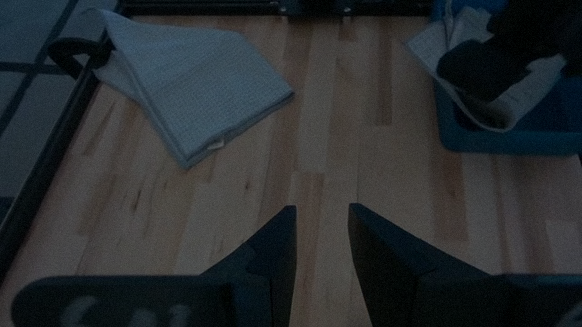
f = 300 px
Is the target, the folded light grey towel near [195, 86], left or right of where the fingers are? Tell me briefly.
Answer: That's left.
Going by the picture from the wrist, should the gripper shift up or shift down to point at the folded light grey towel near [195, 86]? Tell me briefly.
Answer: Shift up, then it points at the folded light grey towel near [195, 86].
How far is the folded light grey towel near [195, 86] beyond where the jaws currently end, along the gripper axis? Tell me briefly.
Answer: The folded light grey towel near [195, 86]: 15.4 inches.
